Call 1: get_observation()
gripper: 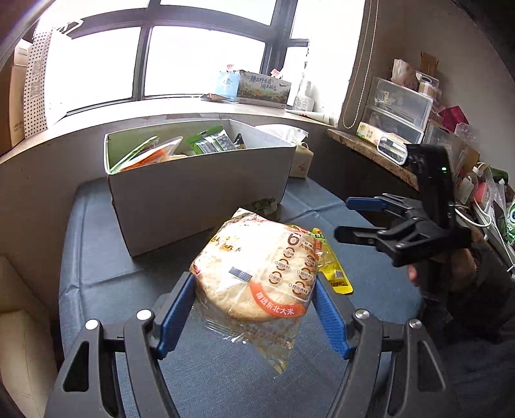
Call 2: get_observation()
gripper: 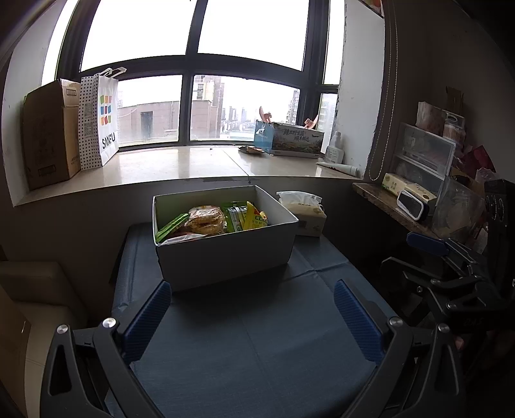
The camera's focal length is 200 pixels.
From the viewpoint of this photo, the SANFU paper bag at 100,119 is 21.1 inches away.
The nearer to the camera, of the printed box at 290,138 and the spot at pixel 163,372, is the spot at pixel 163,372.
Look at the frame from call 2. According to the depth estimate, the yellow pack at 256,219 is 17.6 inches from the camera.
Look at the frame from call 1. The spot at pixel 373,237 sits 6.2 inches from the camera.
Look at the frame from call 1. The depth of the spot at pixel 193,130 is 15.0 inches.
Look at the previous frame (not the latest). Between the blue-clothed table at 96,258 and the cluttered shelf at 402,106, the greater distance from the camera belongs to the cluttered shelf.
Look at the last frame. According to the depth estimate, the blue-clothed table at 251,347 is 11.1 inches from the camera.
